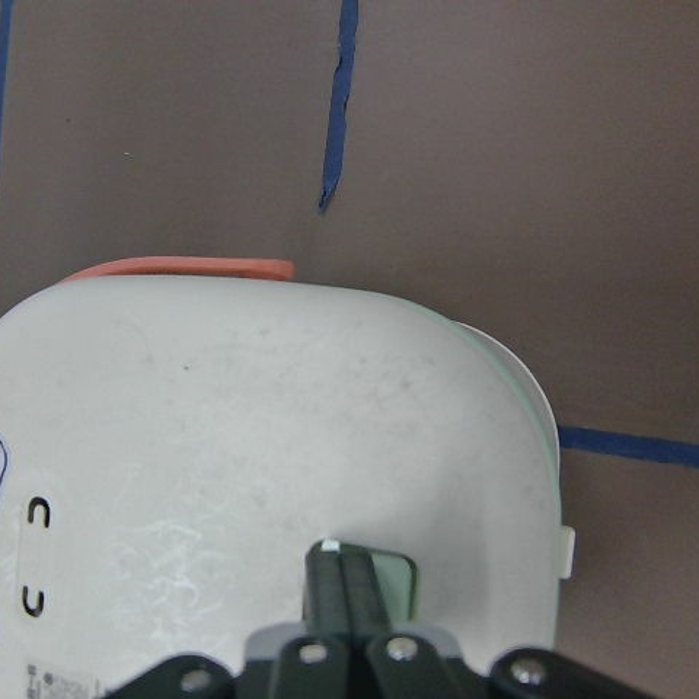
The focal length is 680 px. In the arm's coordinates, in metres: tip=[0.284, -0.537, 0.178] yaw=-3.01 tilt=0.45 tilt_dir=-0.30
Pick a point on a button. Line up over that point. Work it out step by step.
Button: pixel (396, 574)
Spot straight below the gripper: (468, 491)
Offset right in the image ≈ 0.015 m (measured in the arm's xy plane; from this camera angle, the point appears left of the landing spot)
Offset up in the image ≈ 0.007 m (measured in the arm's xy plane; from this camera angle, the point appears below the landing spot)
Image right, in the arm's axes = (cos(yaw), sin(yaw)) = (cos(-3.01), sin(-3.01)) = (-0.991, -0.131)
Image up, in the arm's axes = (-sin(yaw), cos(yaw)) = (0.131, -0.991)
Move = offset right × image right + offset up × image up = 0.015 × (-0.991, -0.131) + 0.007 × (0.131, -0.991) = (-0.014, -0.009) m
New position = tip + move = (0.284, -0.537) + (-0.014, -0.009) = (0.270, -0.546) m
Length of the move = √((-0.014)² + (-0.009)²) = 0.017 m
Lined up already (within 0.02 m)? 0.017 < 0.02, so yes
